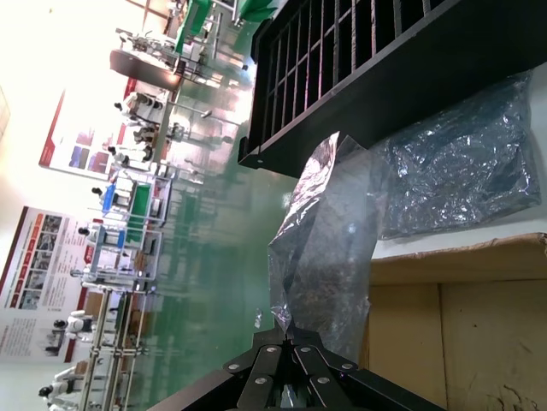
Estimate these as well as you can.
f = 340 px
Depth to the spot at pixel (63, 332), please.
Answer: 648.8 cm
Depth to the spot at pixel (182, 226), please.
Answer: 566.3 cm
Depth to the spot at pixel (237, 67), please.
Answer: 464.5 cm
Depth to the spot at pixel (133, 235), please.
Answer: 665.9 cm
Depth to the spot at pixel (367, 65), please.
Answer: 38.4 cm
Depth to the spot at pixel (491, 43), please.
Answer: 33.6 cm
